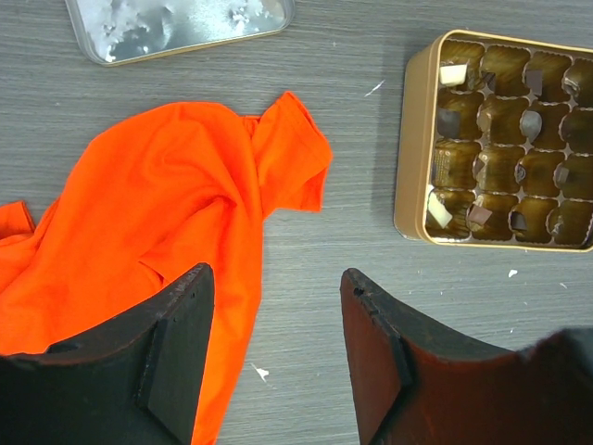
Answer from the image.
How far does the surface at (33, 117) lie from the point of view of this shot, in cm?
roughly 32.9 centimeters
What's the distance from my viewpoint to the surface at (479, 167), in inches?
roughly 15.0 inches
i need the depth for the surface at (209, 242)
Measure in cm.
roughly 32.1 centimeters
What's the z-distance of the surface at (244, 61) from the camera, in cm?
roughly 35.9 centimeters
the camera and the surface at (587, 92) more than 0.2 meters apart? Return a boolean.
true
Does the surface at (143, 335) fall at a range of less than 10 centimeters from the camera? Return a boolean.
true
